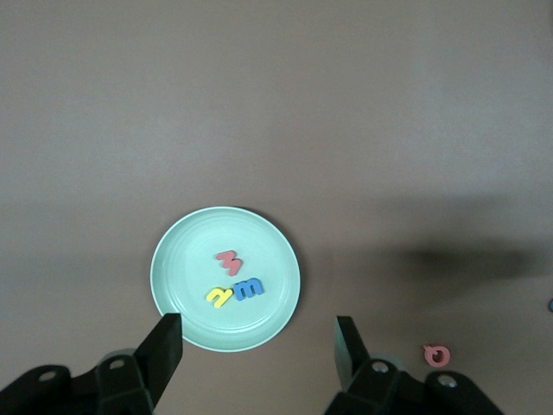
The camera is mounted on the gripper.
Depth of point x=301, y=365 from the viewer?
48.4 cm, roughly.
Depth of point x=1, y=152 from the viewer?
45.3 cm, roughly.
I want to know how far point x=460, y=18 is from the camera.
I'd say 42.1 cm.
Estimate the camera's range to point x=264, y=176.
It's 45.0 cm away.
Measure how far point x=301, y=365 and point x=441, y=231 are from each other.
Roughly 27.3 cm.
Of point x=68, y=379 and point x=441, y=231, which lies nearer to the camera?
The nearer one is point x=68, y=379.
